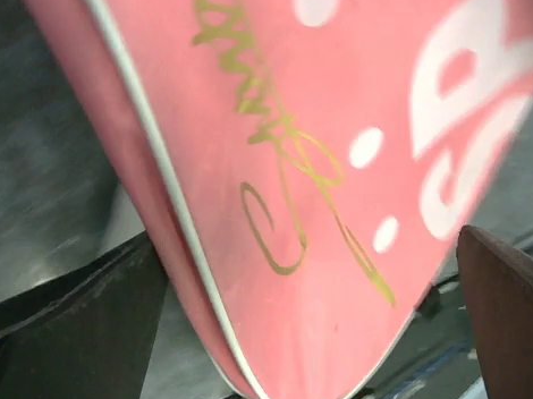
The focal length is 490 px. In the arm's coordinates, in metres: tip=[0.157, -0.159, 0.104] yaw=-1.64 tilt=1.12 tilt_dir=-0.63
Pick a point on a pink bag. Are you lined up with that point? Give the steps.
Pink bag: pixel (304, 48)
Going straight down, the gripper lands at: (250, 230)
Error right in the image: about 0.011 m
Error up in the image: about 0.062 m
Image right, in the arm's axes = (cos(yaw), sin(yaw)) = (cos(-1.64), sin(-1.64)) = (-0.069, -0.998)
Image up, in the arm's axes = (-sin(yaw), cos(yaw)) = (0.998, -0.069)
Move = error right * image right + error up * image up = 0.011 * (-0.069, -0.998) + 0.062 * (0.998, -0.069) = (0.061, -0.015) m
Goal = tip + move = (0.157, -0.159) + (0.061, -0.015) = (0.218, -0.174) m
Length of the move = sqrt(0.061^2 + (-0.015)^2) = 0.063 m
Lined up (within 0.02 m)? 0.063 >= 0.02, so no
